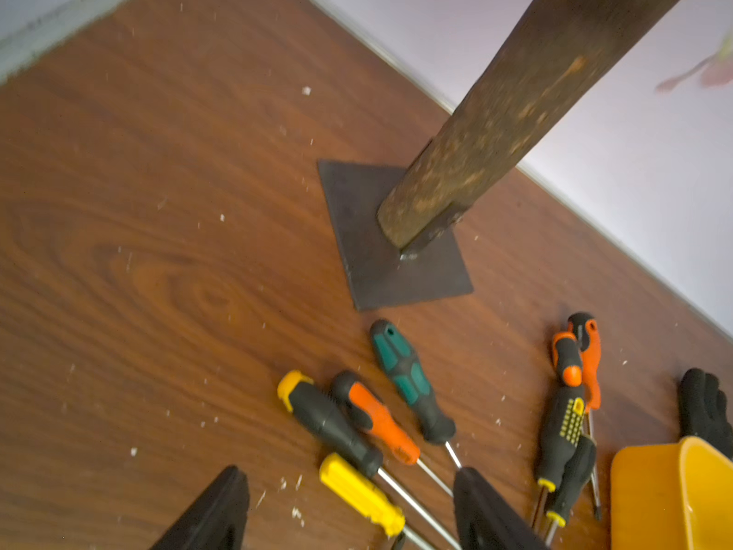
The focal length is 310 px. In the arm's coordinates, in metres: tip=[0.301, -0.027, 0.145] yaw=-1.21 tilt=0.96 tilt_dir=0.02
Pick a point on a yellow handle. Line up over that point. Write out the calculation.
Yellow handle: pixel (357, 495)
Spot straight below the gripper: (258, 455)
Gap right in the picture ≈ 0.065 m
Gap up in the picture ≈ -0.022 m
Picture right, in the arm's axes = (cos(yaw), sin(yaw)) = (cos(-1.21), sin(-1.21)) = (0.353, -0.936)
Picture up, in the arm's axes = (-sin(yaw), cos(yaw)) = (0.936, 0.353)
Move = gap right · picture right + gap up · picture up = 0.065 · (0.353, -0.936) + (-0.022) · (0.936, 0.353) = (0.002, -0.069) m
Goal = tip + move = (0.301, -0.027) + (0.002, -0.069) = (0.303, -0.096) m
Length of the move = √(0.002² + (-0.069)²) = 0.069 m
Lined up before moving (within 0.02 m)? 0.069 ≥ 0.02, so no
